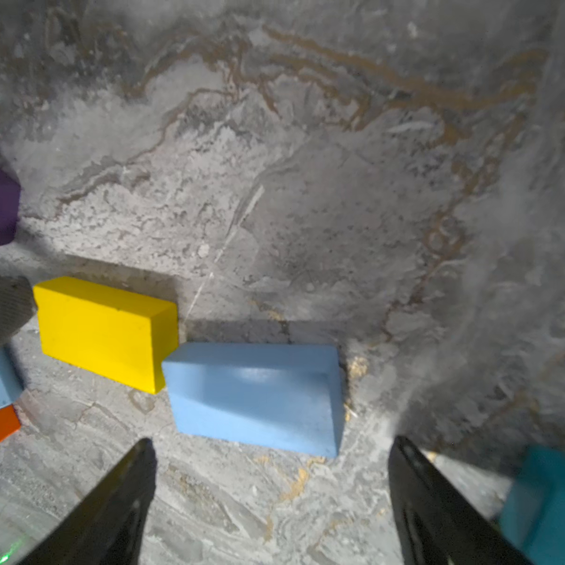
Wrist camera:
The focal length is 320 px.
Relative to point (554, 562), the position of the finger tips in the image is higher.
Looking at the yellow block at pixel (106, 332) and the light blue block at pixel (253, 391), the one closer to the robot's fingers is the light blue block.
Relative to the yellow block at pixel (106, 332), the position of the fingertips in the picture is lower.
